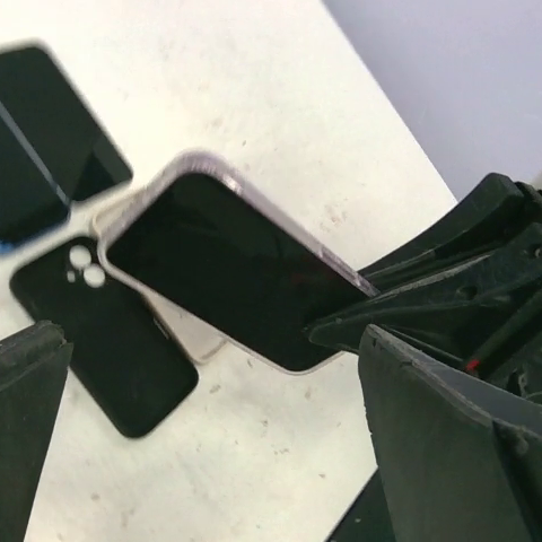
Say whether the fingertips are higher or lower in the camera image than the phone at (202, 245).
lower
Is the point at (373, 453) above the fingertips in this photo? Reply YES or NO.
NO
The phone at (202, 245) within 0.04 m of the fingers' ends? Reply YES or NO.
NO
